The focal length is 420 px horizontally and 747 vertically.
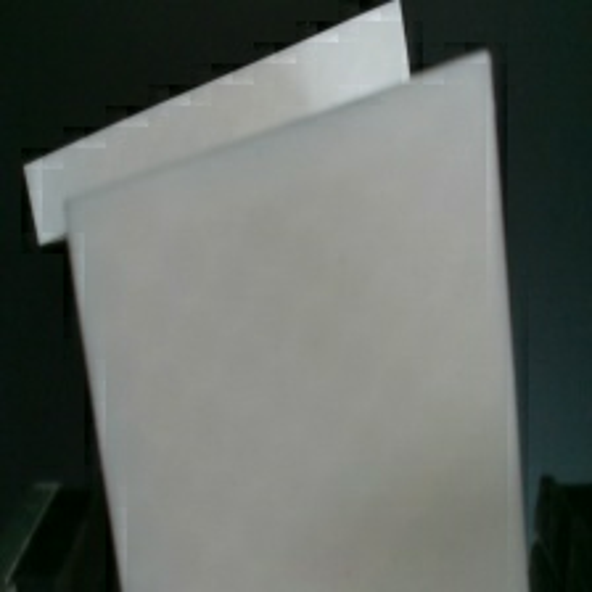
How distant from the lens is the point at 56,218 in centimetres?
18.2

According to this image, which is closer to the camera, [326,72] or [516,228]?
[326,72]

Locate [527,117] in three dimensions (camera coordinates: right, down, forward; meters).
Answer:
(0.124, -0.053, 0.228)

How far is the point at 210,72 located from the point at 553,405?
217 mm

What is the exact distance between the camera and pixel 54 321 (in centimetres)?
21.5

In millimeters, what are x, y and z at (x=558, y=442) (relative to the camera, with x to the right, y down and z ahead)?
(149, 49, 241)

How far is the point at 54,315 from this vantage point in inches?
8.47

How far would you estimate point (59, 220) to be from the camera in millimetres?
182

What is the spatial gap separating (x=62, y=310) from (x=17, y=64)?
2.80 inches

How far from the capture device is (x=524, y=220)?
23.2 cm

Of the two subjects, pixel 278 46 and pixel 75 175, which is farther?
pixel 278 46

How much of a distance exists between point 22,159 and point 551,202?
0.279 meters

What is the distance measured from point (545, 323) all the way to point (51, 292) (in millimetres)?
267

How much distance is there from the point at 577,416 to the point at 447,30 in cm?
14.5

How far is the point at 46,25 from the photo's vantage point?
0.205 meters

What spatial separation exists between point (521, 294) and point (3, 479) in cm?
28.7

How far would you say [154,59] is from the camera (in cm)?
21.0

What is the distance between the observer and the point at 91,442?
222 mm

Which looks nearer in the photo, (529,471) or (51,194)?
(51,194)

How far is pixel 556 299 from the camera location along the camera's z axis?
237mm

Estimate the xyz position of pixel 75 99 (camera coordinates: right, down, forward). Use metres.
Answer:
(-0.112, -0.054, 0.208)
